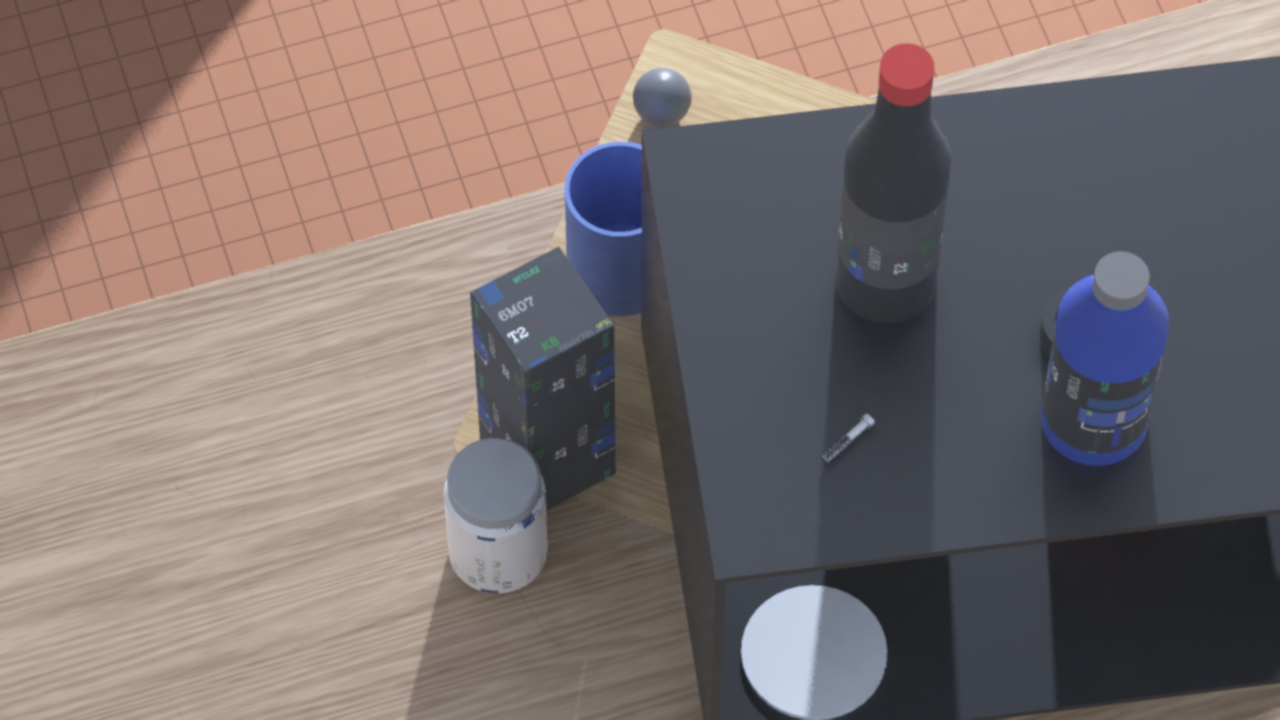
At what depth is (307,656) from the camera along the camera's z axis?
272.9cm

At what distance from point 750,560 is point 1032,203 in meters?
0.29

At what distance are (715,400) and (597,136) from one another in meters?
1.23

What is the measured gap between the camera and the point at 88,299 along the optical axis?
3.67m

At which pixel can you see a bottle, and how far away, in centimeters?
(1105,363), 241.4 centimeters

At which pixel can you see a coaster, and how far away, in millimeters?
(814, 652), 2719 millimeters

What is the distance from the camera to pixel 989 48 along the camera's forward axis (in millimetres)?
3789

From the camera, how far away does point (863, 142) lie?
2433 mm

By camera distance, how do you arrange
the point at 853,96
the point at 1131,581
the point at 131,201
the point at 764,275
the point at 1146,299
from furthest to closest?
the point at 131,201 > the point at 853,96 > the point at 1131,581 > the point at 764,275 > the point at 1146,299

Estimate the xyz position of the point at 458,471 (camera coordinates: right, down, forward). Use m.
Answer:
(-0.112, 0.069, 2.676)

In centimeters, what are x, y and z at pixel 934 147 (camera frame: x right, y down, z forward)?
(16.5, -11.9, 243.0)

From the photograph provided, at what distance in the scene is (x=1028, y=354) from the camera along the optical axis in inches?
100.47

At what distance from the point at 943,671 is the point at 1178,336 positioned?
0.29 metres

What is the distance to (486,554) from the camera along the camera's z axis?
8.848 ft

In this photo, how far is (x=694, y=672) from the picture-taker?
272.3 cm

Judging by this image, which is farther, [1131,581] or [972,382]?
[1131,581]

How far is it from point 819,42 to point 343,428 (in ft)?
3.58

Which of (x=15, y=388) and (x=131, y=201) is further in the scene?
(x=131, y=201)

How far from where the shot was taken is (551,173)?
146.71 inches
